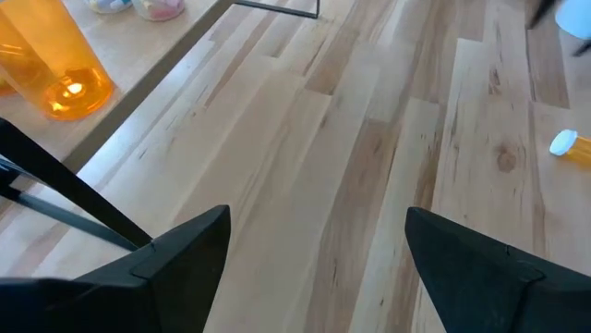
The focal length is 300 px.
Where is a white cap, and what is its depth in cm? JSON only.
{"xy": [563, 142], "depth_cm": 30.4}
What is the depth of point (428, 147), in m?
0.326
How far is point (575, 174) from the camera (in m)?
0.302
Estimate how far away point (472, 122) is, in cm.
34.3
